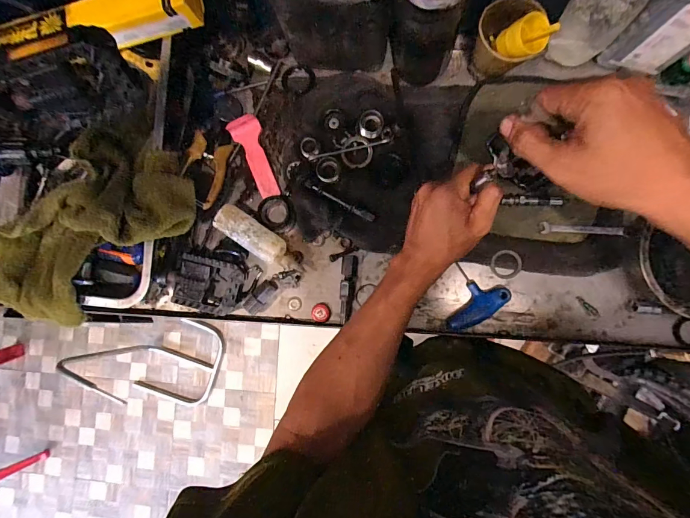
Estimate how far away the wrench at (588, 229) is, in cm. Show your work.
Edges: (539, 228), (625, 230)
Actual span parallel to the image plane ≈ 11.1 cm
Span in the image = √((625 - 539)² + (230 - 228)²) = 86 px
Focal length ≈ 360 px
Distance from the camera = focal length × actual span / span in the image = 360 × 11.1 / 86 = 46.5 cm
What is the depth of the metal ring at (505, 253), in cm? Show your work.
Edges: (489, 264), (522, 264)
Actual span parallel to the image plane ≈ 4.3 cm
Span in the image = 522 - 489 = 33 px
Distance from the camera = focal length × actual span / span in the image = 360 × 4.3 / 33 = 46.9 cm
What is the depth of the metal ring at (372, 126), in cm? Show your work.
Edges: (371, 109), (371, 139)
Actual span parallel to the image plane ≈ 4.2 cm
Span in the image = 139 - 109 = 30 px
Distance from the camera = focal length × actual span / span in the image = 360 × 4.2 / 30 = 50.4 cm
